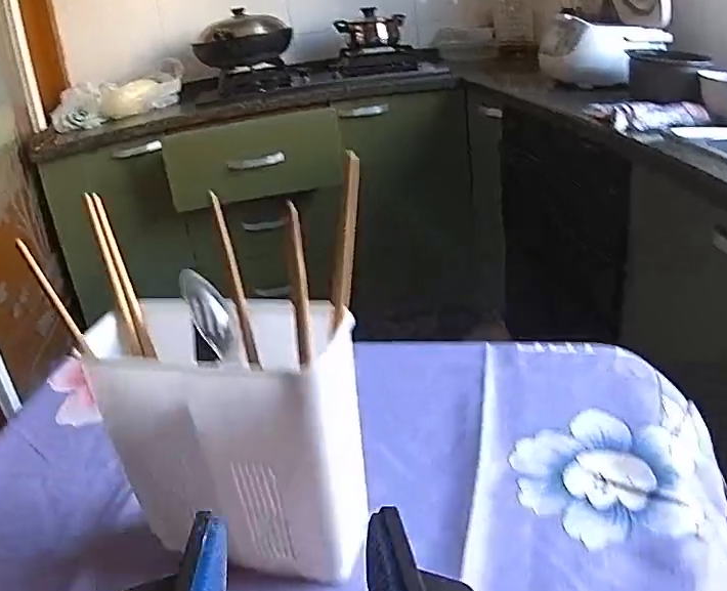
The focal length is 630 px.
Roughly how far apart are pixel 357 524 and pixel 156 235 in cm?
161.1

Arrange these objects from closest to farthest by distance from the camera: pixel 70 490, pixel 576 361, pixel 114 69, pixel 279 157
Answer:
pixel 70 490
pixel 576 361
pixel 279 157
pixel 114 69

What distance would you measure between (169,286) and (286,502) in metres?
1.69

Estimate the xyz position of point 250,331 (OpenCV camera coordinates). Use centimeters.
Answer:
(-6.1, 1.9, 33.5)

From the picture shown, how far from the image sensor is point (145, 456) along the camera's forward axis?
1.086 feet

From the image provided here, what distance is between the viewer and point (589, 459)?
0.42 meters

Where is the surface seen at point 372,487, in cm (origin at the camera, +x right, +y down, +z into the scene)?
(0.7, 13.2, 42.3)

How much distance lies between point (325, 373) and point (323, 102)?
1.56 m

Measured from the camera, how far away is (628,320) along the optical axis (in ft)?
3.61

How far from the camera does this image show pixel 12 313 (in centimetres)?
143.6

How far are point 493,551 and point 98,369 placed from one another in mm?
254

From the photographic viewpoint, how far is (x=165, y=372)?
29.1cm

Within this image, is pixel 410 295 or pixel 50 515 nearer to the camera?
pixel 50 515

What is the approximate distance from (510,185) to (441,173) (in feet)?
1.09

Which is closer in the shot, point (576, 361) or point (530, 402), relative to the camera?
point (530, 402)

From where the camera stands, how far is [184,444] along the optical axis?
0.32 meters

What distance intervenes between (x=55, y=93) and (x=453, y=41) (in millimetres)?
1427

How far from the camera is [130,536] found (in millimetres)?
391

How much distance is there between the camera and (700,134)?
0.97 meters

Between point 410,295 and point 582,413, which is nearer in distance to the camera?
point 582,413

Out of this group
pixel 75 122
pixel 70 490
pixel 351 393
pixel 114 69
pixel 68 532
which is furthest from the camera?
pixel 114 69

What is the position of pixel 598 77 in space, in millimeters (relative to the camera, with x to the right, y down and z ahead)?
(565, -529, 1374)

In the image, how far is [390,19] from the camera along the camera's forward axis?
6.308ft
